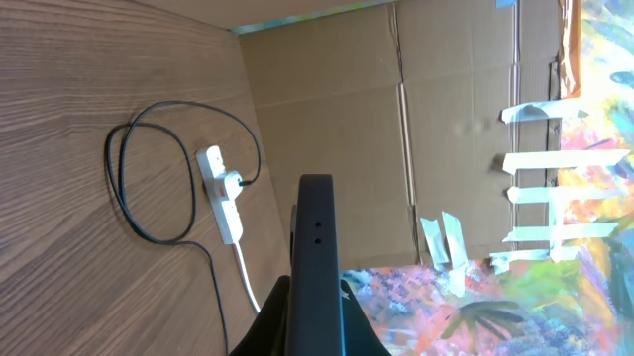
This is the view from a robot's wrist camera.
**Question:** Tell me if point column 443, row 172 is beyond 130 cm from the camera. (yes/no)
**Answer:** No

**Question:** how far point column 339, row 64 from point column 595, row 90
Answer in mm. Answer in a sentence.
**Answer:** Point column 339, row 64 and point column 595, row 90 are 704 mm apart.

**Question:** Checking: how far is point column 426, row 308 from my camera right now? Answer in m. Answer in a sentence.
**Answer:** Measured from the camera, point column 426, row 308 is 1.164 m away.

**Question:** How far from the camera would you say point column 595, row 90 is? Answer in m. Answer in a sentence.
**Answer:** In this image, the depth of point column 595, row 90 is roughly 0.869 m.

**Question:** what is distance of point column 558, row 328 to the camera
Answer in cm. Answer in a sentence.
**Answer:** In camera coordinates, point column 558, row 328 has a depth of 113.6 cm.

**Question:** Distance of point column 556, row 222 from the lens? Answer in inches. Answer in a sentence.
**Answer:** Point column 556, row 222 sits 39.6 in from the camera.

